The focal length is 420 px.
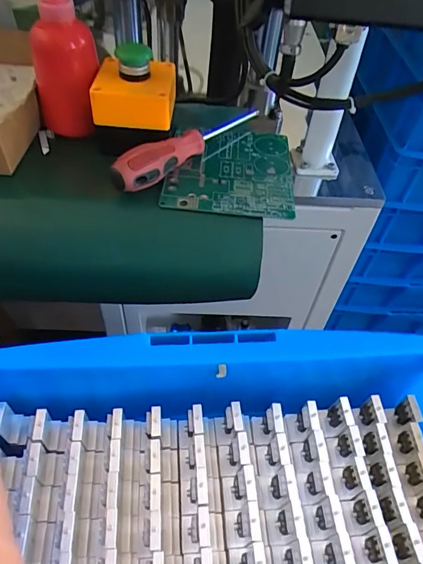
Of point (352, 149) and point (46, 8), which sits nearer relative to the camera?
point (46, 8)

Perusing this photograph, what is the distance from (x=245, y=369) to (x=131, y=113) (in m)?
0.264

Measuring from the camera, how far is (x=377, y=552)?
307 mm

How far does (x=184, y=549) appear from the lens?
12.40 inches

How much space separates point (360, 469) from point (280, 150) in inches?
12.28

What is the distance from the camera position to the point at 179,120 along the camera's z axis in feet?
1.677

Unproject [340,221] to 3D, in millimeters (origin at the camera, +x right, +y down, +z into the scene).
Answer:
(184, -86, 599)

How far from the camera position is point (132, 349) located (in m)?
0.338

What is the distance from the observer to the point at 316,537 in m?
0.328

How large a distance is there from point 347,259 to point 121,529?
49.6 centimetres

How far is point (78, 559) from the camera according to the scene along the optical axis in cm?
30.9

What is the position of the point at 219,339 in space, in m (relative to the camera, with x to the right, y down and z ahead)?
(0.007, 0.049, 0.356)

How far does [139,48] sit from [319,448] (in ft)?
1.269

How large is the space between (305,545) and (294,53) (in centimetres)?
37.1

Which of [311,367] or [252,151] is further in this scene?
[252,151]

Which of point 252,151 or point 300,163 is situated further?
point 300,163

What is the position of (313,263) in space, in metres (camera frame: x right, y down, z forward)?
(0.163, -0.029, 0.666)

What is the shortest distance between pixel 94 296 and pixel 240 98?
422mm

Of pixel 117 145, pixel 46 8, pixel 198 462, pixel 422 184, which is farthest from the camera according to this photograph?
pixel 422 184

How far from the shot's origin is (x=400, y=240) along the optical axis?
2.851 feet

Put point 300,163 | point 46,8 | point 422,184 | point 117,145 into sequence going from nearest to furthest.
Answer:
point 46,8, point 117,145, point 300,163, point 422,184

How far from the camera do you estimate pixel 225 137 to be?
17.84 inches

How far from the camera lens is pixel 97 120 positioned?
417mm
